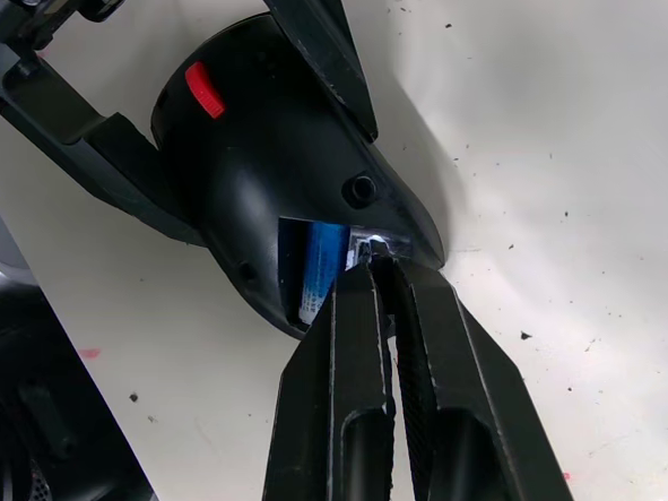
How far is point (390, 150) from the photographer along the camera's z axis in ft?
0.46

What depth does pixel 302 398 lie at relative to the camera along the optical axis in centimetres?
6.3

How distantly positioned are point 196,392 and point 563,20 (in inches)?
6.79

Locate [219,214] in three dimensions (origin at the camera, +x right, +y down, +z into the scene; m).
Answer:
(-0.033, -0.011, 0.130)

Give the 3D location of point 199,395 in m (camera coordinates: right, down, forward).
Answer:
(-0.050, 0.054, 0.165)

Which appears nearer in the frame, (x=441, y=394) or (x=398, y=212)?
(x=441, y=394)

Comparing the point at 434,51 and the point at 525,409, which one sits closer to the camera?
the point at 525,409

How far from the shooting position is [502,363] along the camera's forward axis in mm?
67

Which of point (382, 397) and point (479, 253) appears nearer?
point (382, 397)

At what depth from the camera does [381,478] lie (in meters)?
0.06

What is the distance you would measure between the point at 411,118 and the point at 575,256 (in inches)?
2.57

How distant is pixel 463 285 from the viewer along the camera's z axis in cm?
14.0

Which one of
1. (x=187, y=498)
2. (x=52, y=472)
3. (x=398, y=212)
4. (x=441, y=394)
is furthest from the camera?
(x=52, y=472)

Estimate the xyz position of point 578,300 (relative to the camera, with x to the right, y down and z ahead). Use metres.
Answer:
(0.074, 0.015, 0.133)

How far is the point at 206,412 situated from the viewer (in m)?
0.17

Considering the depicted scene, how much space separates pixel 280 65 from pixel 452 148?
57 mm

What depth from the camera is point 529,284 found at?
0.14m

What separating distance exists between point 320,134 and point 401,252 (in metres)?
0.04

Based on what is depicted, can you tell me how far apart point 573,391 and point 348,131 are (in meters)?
0.10

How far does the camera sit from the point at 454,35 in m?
0.13

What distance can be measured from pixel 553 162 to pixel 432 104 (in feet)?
0.13

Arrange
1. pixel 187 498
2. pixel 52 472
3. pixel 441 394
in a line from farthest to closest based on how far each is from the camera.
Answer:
pixel 52 472 → pixel 187 498 → pixel 441 394

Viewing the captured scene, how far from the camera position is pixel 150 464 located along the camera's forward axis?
17.2 centimetres
